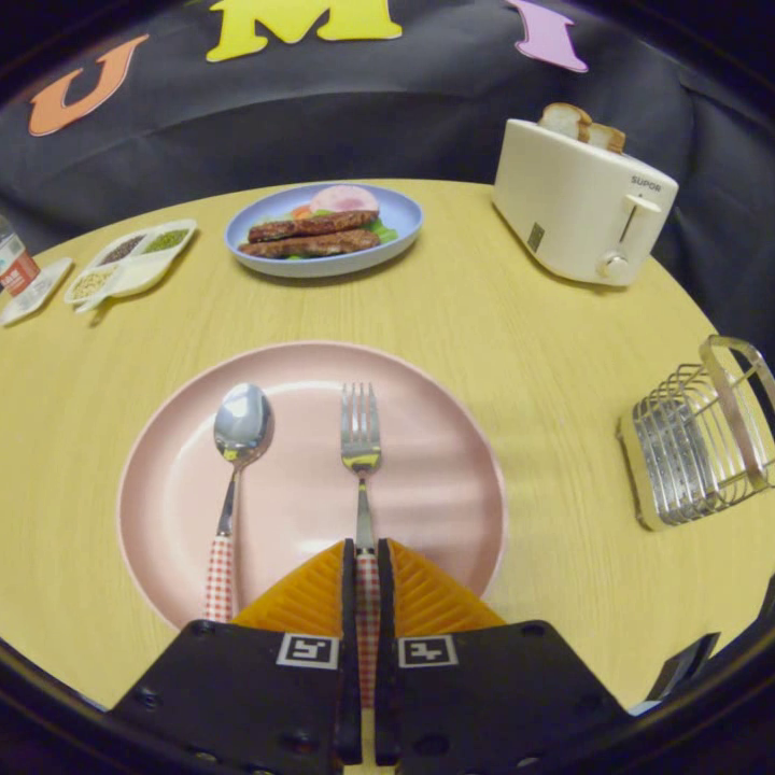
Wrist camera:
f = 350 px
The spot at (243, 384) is 1.8 cm above the table.
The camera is 18.4 cm above the table.
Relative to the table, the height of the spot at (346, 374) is 1.5 cm.
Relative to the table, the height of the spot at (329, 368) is 1.7 cm.
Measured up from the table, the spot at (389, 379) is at 1.9 cm.
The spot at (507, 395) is 0.0 cm above the table.
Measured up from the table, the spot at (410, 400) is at 1.5 cm.
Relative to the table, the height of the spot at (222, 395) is 1.7 cm.
